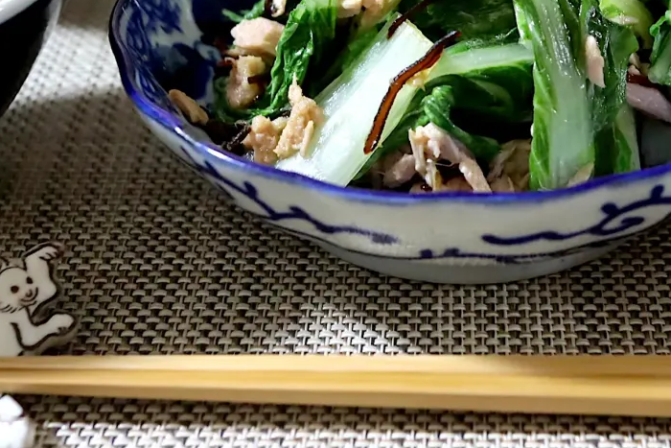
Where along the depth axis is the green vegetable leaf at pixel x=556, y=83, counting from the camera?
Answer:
305 millimetres
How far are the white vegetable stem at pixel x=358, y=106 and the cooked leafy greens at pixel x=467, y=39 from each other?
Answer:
27 millimetres
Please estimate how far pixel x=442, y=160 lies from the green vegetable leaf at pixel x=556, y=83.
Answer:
28 millimetres
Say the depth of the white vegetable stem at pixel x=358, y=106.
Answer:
317 millimetres
